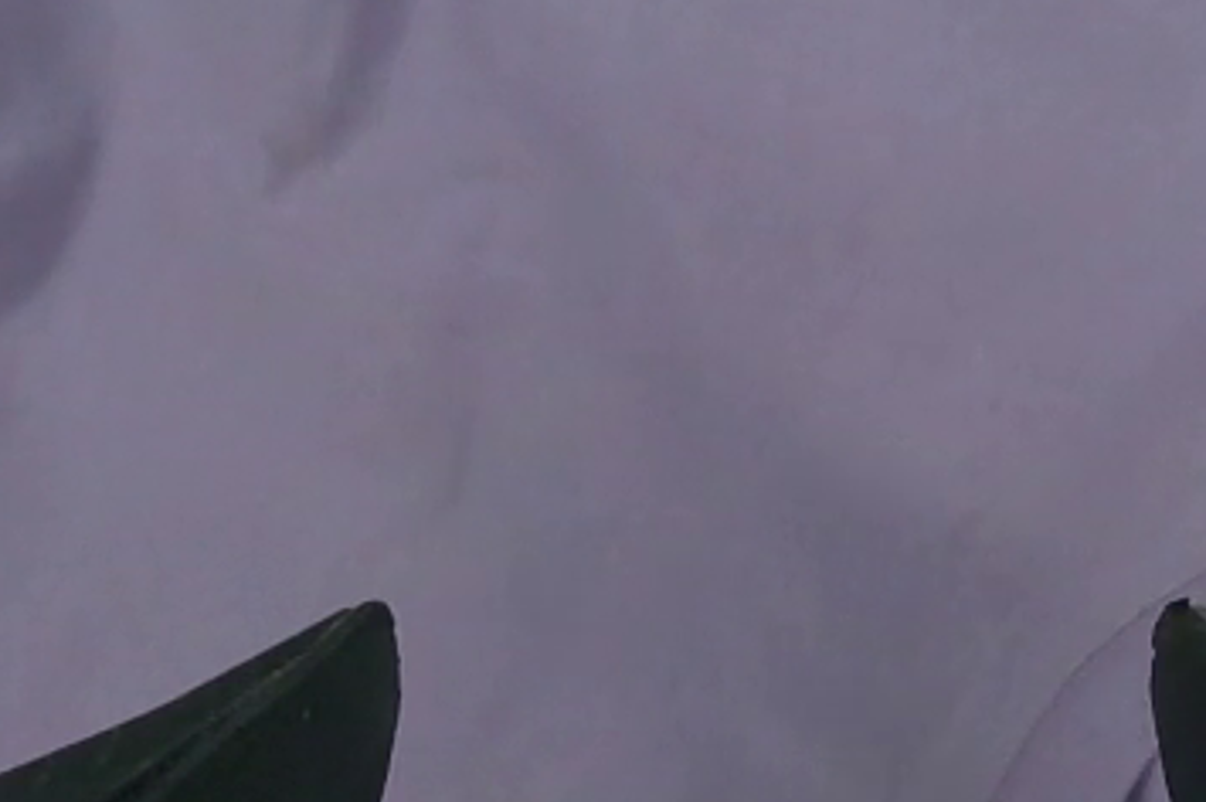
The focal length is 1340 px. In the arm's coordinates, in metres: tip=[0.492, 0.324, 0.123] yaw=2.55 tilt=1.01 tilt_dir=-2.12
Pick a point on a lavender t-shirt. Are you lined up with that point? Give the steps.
Lavender t-shirt: pixel (776, 185)
Spot straight below the gripper: (811, 645)
Gap right in the picture ≈ -0.007 m
Gap up in the picture ≈ 0.087 m
Picture right, in the arm's axes = (cos(yaw), sin(yaw)) = (cos(2.55), sin(2.55)) = (-0.830, 0.558)
Picture up, in the arm's axes = (-sin(yaw), cos(yaw)) = (-0.558, -0.830)
Move = gap right × picture right + gap up × picture up = -0.007 × (-0.830, 0.558) + 0.087 × (-0.558, -0.830) = (-0.043, -0.076) m
Target = tip + move = (0.492, 0.324) + (-0.043, -0.076) = (0.449, 0.248) m
Distance to move = √((-0.043)² + (-0.076)²) = 0.087 m
Lined up (within 0.02 m)? 0.087 ≥ 0.02, so no
